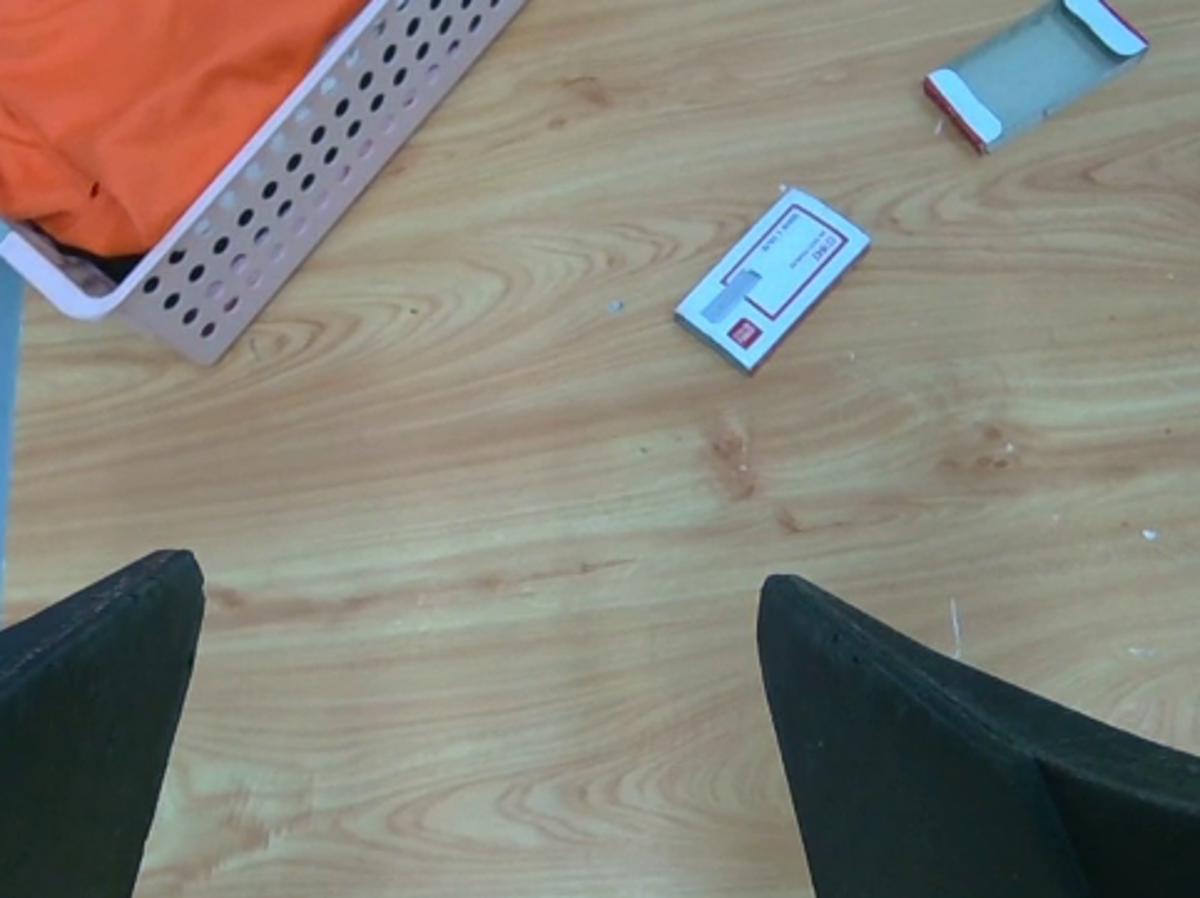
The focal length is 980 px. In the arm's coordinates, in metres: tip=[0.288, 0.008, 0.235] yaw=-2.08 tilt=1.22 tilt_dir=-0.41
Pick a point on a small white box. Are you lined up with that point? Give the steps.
Small white box: at (797, 252)
Where the gripper would land if lowered vertically: (643, 712)
Gap right in the picture ~ 0.065 m
Gap up in the picture ~ 0.168 m
Picture right, in the arm's axes = (cos(yaw), sin(yaw)) = (cos(-2.08), sin(-2.08)) = (-0.487, -0.873)
Picture up, in the arm's axes = (-sin(yaw), cos(yaw)) = (0.873, -0.487)
Move = gap right * picture right + gap up * picture up = 0.065 * (-0.487, -0.873) + 0.168 * (0.873, -0.487) = (0.115, -0.139) m
Target = tip + move = (0.288, 0.008) + (0.115, -0.139) = (0.403, -0.131) m
Length of the move = sqrt(0.115**2 + (-0.139)**2) = 0.180 m
Lined up (within 0.02 m)? 0.180 >= 0.02, so no
